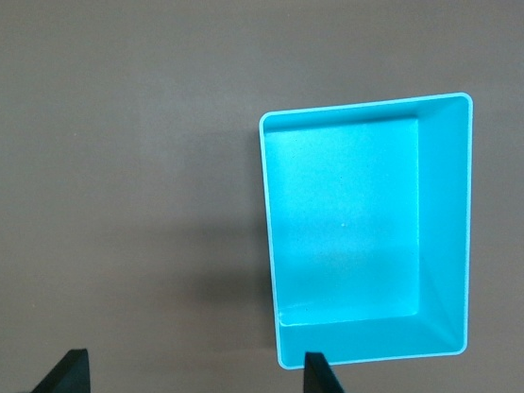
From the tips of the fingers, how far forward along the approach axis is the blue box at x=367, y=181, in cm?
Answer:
36.8 cm.
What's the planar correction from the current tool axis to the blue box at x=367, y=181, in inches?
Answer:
Right: 8.6 in, up: 3.3 in.
